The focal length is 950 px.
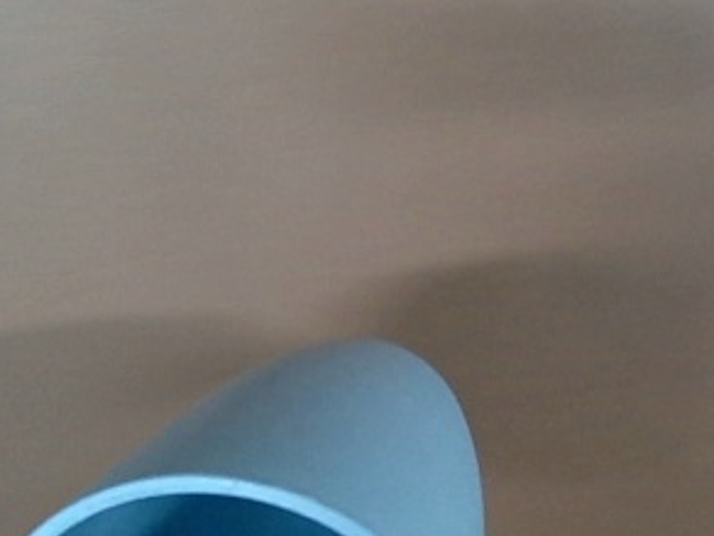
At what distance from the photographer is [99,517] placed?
0.169m

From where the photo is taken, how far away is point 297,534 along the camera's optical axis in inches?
8.85

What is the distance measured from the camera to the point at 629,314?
303 millimetres

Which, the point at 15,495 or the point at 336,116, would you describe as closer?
the point at 336,116

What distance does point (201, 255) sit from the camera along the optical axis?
0.293 meters

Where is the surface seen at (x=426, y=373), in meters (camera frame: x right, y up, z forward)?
(0.017, -0.025, 0.228)

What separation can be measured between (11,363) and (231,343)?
0.063 metres

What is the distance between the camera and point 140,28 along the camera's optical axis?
27.8cm

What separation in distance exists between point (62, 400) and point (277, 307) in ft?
0.229

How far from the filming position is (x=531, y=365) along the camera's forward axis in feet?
1.002

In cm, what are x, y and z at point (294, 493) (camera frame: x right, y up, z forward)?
(-0.8, -3.1, 13.1)

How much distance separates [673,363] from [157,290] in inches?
6.56

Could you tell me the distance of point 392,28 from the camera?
0.918 feet

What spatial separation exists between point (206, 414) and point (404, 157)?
0.457ft

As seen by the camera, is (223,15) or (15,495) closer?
(223,15)

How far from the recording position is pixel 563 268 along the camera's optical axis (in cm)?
29.9

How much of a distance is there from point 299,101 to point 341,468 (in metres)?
0.161

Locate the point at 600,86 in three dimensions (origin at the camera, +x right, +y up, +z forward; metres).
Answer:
(0.074, 0.055, 0.286)

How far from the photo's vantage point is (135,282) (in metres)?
0.294

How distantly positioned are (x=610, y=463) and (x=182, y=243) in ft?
0.516

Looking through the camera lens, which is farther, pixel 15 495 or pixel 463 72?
pixel 15 495
